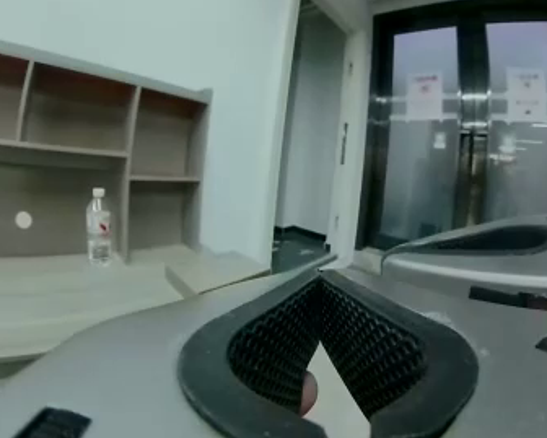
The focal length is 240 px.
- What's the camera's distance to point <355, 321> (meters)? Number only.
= 0.09
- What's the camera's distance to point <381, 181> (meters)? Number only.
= 2.13
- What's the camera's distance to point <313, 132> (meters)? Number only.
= 2.37
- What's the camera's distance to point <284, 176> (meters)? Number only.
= 2.65
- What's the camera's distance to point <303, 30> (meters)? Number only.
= 2.25
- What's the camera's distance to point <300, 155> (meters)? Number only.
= 2.50
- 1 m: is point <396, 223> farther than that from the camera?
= yep
